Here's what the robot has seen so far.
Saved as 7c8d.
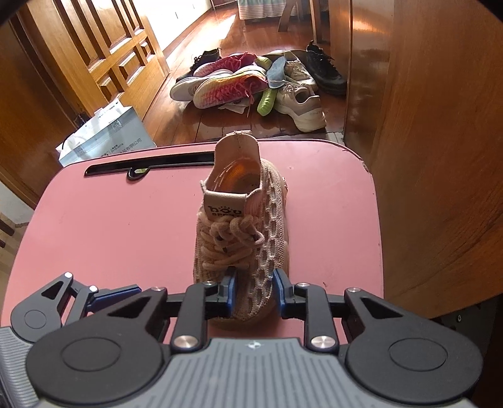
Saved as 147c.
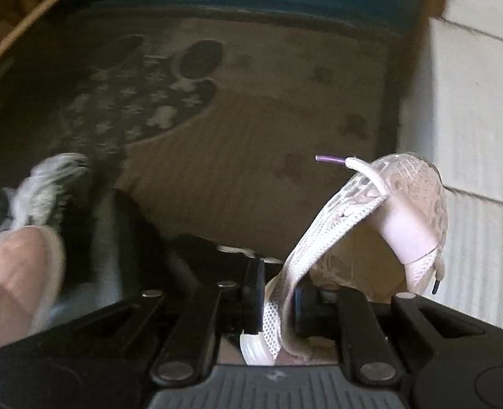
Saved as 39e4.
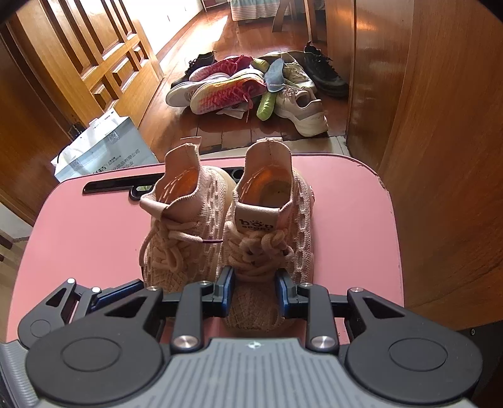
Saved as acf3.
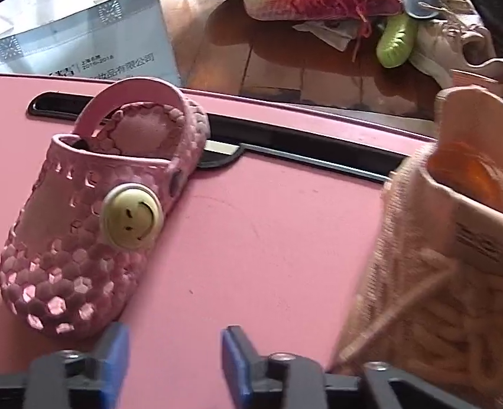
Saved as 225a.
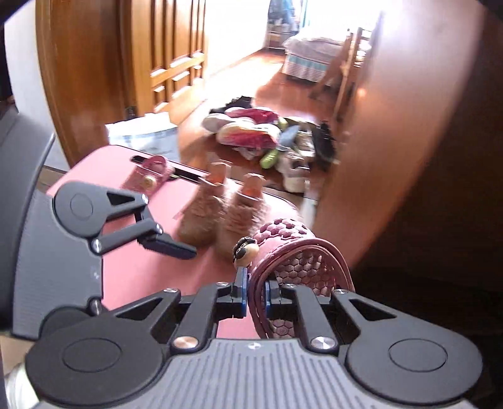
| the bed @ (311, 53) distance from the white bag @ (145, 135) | 188 cm |
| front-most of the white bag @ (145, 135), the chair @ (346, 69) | the white bag |
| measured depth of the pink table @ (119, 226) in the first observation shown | 25 cm |
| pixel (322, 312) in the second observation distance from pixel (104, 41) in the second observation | 86 cm |
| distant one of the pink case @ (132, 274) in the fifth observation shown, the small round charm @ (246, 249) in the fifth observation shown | the pink case |
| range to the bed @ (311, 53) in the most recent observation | 172 cm |
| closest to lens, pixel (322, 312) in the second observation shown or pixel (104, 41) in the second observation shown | pixel (322, 312) in the second observation shown |
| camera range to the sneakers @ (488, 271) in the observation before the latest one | 12 cm |
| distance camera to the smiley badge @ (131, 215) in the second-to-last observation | 17 cm |
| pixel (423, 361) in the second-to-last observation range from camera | 13 cm |
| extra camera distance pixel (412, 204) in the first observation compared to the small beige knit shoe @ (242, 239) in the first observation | 6 cm |
